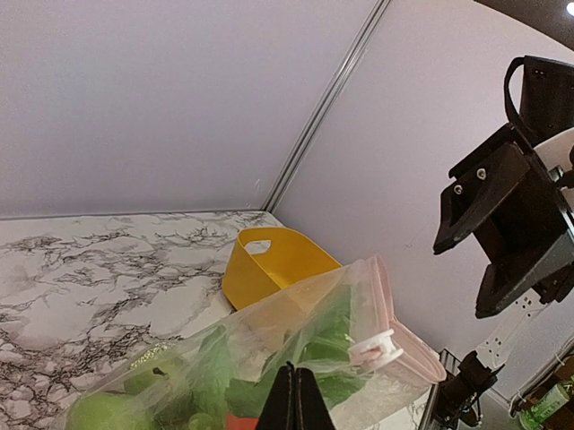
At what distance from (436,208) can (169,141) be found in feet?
2.253

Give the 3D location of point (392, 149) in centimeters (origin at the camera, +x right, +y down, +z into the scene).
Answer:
(28.6, -20.6, 82.0)

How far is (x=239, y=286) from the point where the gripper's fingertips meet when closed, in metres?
0.418

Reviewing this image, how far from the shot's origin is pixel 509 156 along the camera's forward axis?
0.136 metres

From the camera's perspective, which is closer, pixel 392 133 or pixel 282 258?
pixel 282 258

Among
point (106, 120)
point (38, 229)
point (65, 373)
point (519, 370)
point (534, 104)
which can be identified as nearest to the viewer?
point (534, 104)

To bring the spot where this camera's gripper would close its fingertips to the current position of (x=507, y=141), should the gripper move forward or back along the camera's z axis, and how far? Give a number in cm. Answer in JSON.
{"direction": "forward", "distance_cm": 6.0}

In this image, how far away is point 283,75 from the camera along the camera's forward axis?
727 mm

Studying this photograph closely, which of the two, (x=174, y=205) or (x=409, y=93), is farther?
(x=409, y=93)

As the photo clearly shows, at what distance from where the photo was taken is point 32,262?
34.3 centimetres

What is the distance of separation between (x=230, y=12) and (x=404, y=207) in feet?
2.157

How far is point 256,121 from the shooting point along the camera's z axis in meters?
0.760

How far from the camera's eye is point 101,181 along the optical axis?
52.0 centimetres

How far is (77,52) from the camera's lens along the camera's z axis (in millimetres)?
347

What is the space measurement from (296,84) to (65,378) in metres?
0.822

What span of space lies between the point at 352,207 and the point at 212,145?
44.6 cm

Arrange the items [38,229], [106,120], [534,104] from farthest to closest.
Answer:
1. [106,120]
2. [38,229]
3. [534,104]

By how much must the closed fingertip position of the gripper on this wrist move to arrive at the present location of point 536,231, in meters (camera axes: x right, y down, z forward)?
(0.154, -0.046, 0.057)

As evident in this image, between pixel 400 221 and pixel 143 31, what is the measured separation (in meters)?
0.766

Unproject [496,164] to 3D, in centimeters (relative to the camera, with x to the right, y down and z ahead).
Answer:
(11.2, -3.1, 13.8)

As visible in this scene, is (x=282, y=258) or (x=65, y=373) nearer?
(x=65, y=373)

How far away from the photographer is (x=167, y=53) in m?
0.471

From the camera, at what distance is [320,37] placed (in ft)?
2.386

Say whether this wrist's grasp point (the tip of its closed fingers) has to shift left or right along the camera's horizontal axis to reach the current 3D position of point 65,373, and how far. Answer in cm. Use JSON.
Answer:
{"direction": "left", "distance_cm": 26.5}

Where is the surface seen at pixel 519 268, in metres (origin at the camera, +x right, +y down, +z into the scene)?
(0.136, 0.028, 0.145)

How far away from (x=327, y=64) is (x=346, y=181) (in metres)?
0.365

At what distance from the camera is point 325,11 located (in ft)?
2.215
